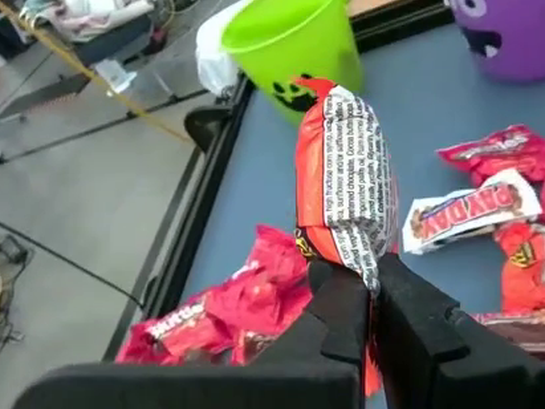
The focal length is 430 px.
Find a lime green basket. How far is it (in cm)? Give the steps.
Pixel: (288, 37)
Edges: (248, 75), (350, 20)
Span in pixels = sqrt((350 - 248)**2 + (75 - 20)**2) = 116 px
Real span ~ 11.9 cm
Distance from the camera = focal length * real span / span in pixels = 430 * 11.9 / 116 = 44.1 cm
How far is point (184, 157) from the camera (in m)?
2.35
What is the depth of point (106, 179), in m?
2.58
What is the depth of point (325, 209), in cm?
10.1
